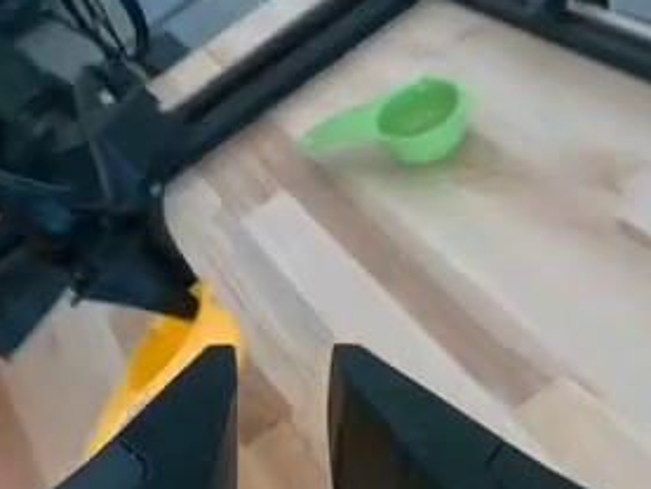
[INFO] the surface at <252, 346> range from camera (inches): 20.6
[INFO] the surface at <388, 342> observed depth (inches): 19.1
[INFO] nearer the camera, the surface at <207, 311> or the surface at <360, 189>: surface at <207, 311>
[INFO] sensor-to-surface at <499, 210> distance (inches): 20.7
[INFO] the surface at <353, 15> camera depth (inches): 29.0
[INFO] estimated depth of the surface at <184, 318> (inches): 18.0
